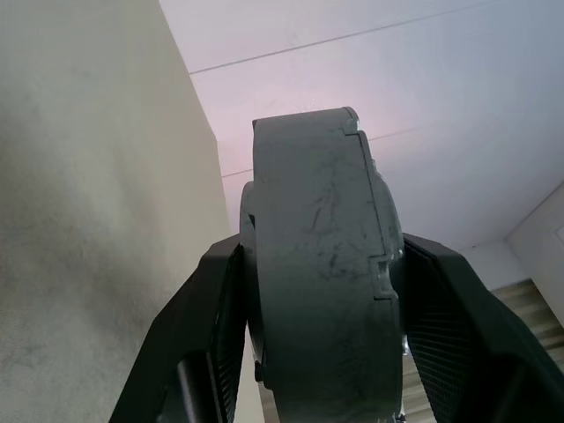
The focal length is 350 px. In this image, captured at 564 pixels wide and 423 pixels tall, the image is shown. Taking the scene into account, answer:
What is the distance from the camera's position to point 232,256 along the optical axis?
84 mm

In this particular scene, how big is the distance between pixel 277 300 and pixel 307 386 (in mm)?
22

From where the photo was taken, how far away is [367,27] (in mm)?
695

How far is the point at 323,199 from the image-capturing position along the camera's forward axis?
0.269 ft

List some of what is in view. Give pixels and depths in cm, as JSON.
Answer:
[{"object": "casing", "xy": [322, 265], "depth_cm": 7.5}]

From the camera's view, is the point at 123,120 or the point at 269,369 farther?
the point at 123,120

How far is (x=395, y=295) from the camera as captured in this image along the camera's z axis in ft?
0.235

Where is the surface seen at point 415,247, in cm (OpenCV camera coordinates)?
(3.2, 0.8, 8.4)

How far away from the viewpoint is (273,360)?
0.249ft

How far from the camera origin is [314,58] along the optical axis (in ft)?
2.372

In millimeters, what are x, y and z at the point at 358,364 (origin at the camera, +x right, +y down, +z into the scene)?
(16, 33, 76)

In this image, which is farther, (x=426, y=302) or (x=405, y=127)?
(x=405, y=127)

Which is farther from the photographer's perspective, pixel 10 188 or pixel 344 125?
pixel 10 188

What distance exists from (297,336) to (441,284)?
32 mm

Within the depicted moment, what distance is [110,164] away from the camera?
0.830 ft

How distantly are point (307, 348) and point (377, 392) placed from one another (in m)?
0.019

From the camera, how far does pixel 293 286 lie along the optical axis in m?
0.074
